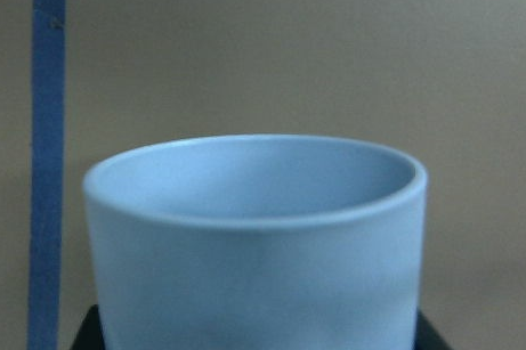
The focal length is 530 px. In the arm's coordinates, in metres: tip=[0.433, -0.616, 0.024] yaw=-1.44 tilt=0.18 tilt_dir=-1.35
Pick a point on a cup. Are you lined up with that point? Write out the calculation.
Cup: at (257, 257)
Where the gripper would land: (230, 289)
Offset right in the picture ≈ -0.008 m, after correcting for the viewing angle (in raw pixels, the point is right of the landing spot)
Offset up in the picture ≈ 0.035 m
Picture right, in the arm's axes = (cos(yaw), sin(yaw)) = (cos(-1.44), sin(-1.44)) = (0.130, -0.991)
Picture up, in the arm's axes = (-sin(yaw), cos(yaw)) = (0.991, 0.130)
Move = offset right × picture right + offset up × picture up = -0.008 × (0.130, -0.991) + 0.035 × (0.991, 0.130) = (0.034, 0.012) m
Goal = tip + move = (0.433, -0.616) + (0.034, 0.012) = (0.467, -0.604) m
Distance to move = √(0.034² + 0.012²) = 0.036 m
Lined up (within 0.02 m)? 0.036 ≥ 0.02, so no
